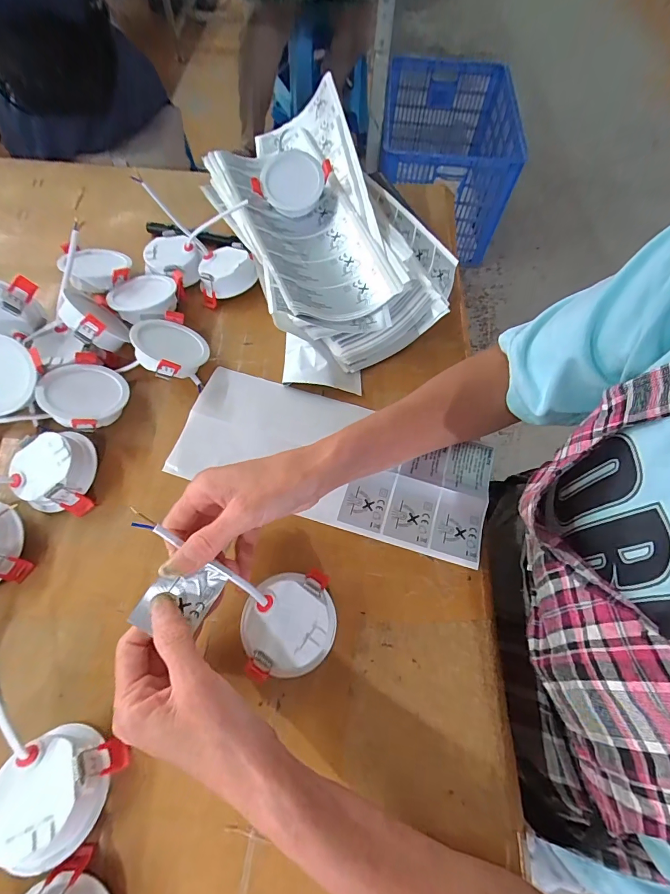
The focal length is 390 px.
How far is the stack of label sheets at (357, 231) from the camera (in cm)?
45.5
